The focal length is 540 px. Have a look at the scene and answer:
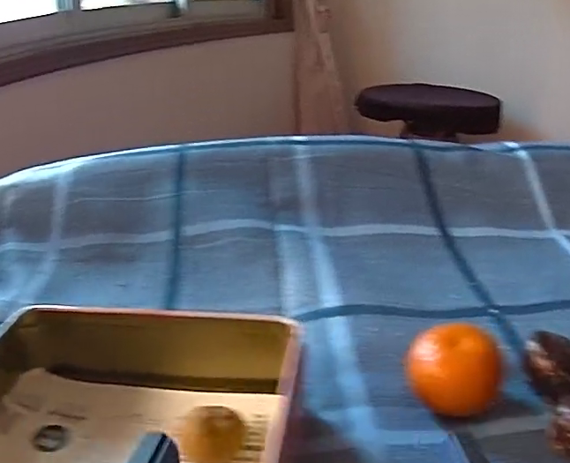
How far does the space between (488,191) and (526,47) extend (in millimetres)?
2144

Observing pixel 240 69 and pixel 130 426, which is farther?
pixel 240 69

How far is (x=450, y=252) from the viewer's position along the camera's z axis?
38.8 cm

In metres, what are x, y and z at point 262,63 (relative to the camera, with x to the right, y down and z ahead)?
(-0.096, -0.700, 2.173)

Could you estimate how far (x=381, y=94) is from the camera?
6.982ft

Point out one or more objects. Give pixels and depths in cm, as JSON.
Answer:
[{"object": "small brown fruit", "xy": [213, 432], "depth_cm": 21.3}]

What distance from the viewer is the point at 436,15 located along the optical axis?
7.654 ft

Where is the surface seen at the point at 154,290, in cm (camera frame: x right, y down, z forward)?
(-8.8, 3.9, 35.6)

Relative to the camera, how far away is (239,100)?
6.782 feet

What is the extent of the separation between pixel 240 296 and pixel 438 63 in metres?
2.364

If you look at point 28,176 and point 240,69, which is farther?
point 240,69

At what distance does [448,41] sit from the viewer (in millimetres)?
2358

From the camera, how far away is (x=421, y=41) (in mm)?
2414

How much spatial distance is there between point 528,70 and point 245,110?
4.249 feet

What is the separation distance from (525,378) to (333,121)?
7.488 ft

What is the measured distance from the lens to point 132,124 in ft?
5.120

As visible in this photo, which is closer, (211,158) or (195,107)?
(211,158)

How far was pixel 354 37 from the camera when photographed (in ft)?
8.323
